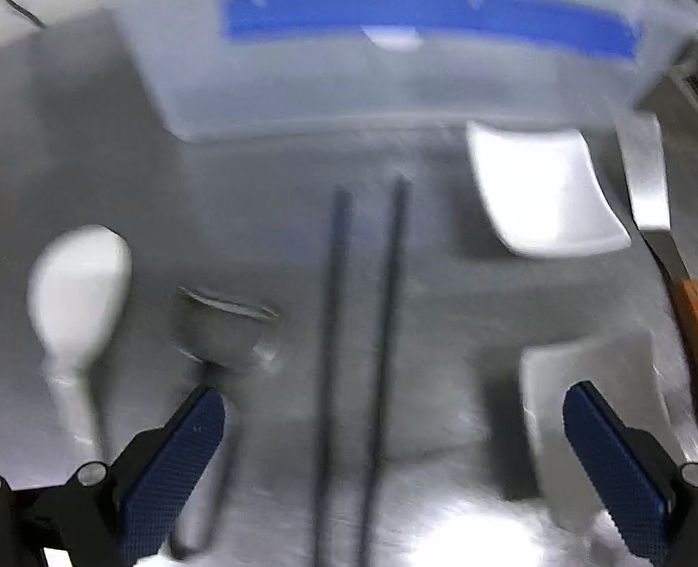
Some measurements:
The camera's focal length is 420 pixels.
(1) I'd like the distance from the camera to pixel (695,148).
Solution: The camera is 325 millimeters from pixel (695,148).
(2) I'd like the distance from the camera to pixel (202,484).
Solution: The camera is 188 millimeters from pixel (202,484).
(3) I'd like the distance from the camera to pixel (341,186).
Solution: The camera is 272 millimeters from pixel (341,186).
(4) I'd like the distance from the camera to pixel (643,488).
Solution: The camera is 60 millimeters from pixel (643,488).
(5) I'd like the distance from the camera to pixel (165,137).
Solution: The camera is 288 millimeters from pixel (165,137).
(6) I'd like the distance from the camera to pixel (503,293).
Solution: The camera is 241 millimeters from pixel (503,293).
